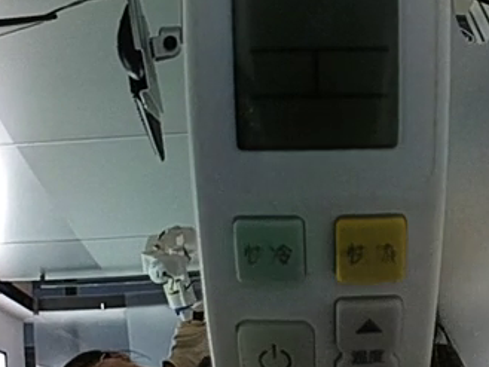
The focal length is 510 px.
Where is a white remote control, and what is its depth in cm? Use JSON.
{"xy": [317, 3], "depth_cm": 6.3}
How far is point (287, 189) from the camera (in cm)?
6.7
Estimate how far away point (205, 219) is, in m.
0.068
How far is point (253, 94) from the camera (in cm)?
6.5
